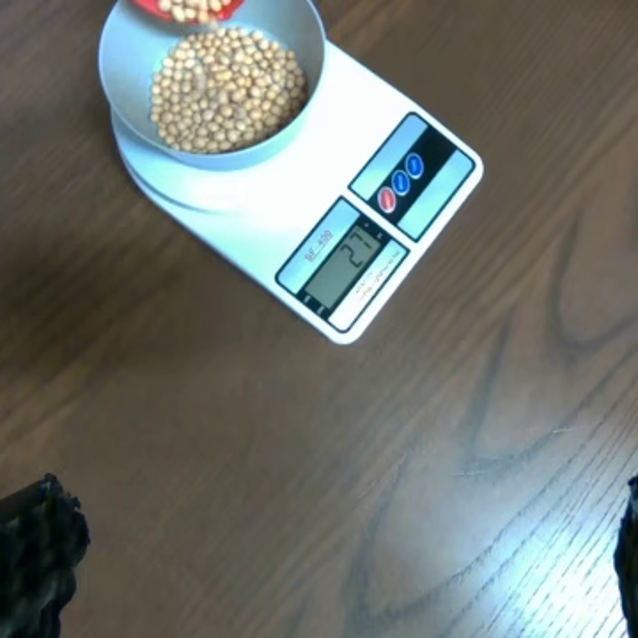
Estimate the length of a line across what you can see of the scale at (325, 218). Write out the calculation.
Real size ≈ 15.3 cm
Opposite edges: (215, 251), (359, 64)
Size in pixels = sqrt((359 - 215)^2 + (251 - 64)^2) = 236 px
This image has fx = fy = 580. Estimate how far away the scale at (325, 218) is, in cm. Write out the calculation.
Distance from the camera = focal length * real size / size in pixels = 580 * 15.3 / 236 = 37.6 cm
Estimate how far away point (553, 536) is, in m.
0.349
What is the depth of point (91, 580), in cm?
33.5
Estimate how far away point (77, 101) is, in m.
0.387
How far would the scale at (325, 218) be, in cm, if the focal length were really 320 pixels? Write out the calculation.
Distance from the camera = focal length * real size / size in pixels = 320 * 15.3 / 236 = 20.7 cm
